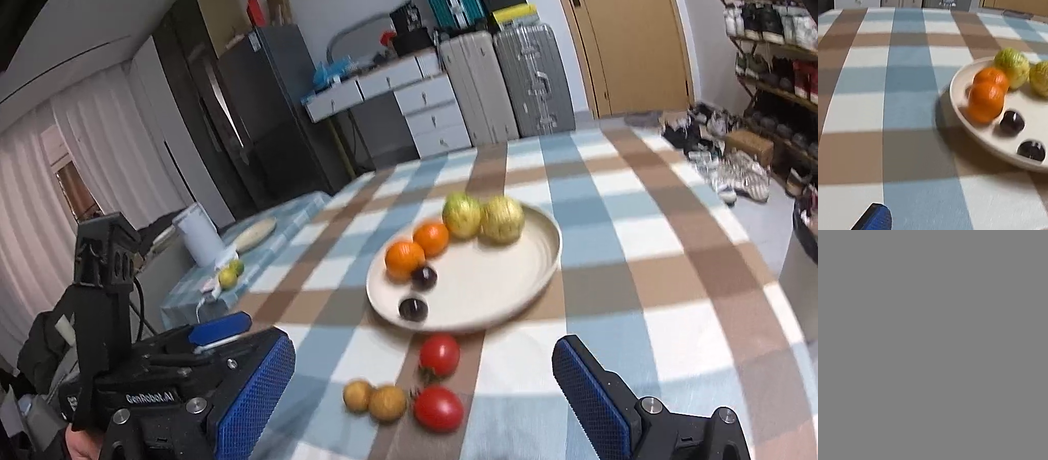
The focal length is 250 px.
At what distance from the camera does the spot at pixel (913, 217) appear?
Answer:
20.8 cm
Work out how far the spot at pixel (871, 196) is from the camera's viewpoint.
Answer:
22.3 cm
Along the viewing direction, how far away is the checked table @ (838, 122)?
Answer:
29.7 cm
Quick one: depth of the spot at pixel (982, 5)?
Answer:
279.9 cm
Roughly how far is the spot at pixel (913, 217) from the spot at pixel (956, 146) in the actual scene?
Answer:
9.9 cm
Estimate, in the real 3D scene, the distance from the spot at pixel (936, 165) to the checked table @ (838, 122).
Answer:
13.4 cm
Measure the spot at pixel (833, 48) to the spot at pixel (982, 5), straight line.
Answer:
273.4 cm
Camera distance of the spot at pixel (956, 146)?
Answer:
27.8 cm
